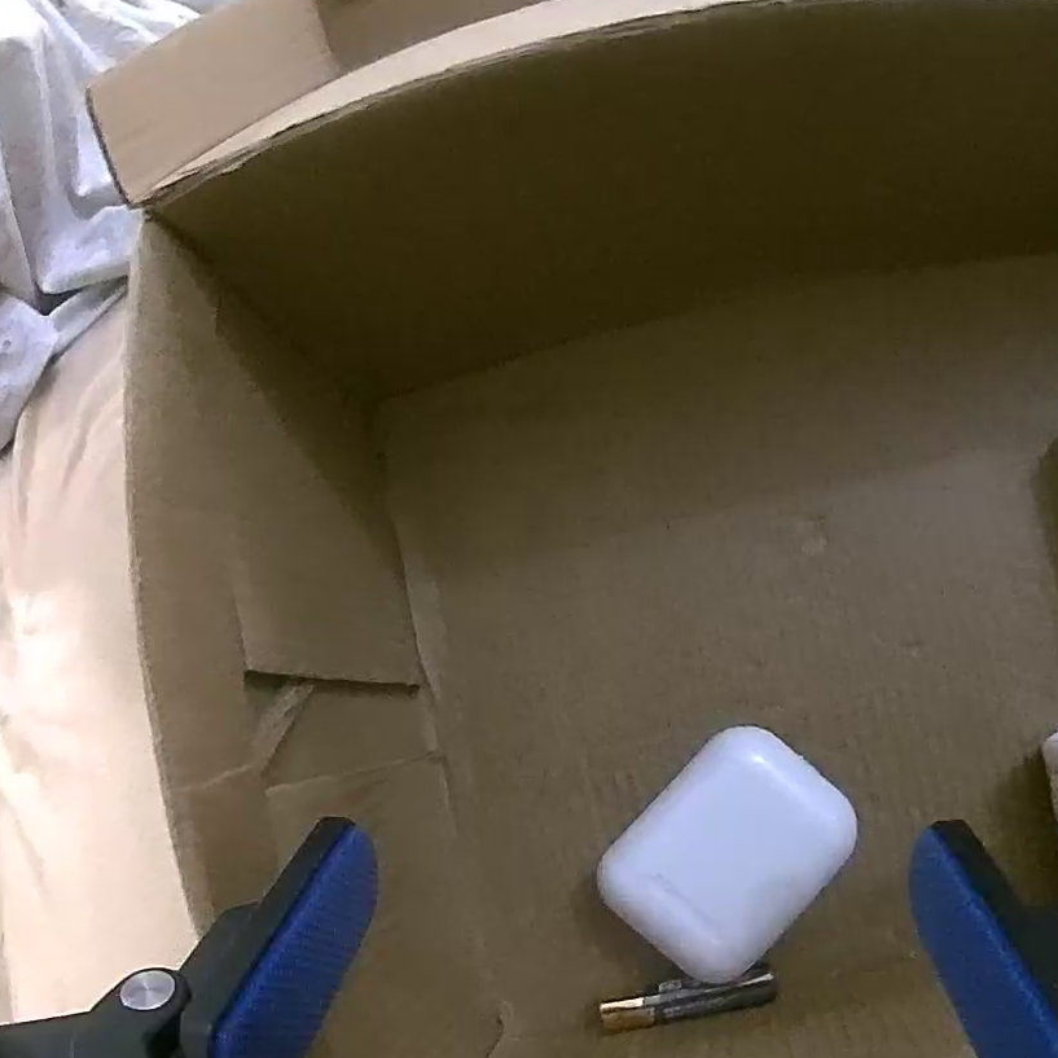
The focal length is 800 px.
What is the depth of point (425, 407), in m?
0.204
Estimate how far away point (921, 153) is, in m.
0.140
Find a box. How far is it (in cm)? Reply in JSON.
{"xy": [782, 272], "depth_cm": 18.6}
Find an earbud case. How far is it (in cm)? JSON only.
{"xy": [727, 851], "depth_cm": 16.7}
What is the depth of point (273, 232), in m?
0.123
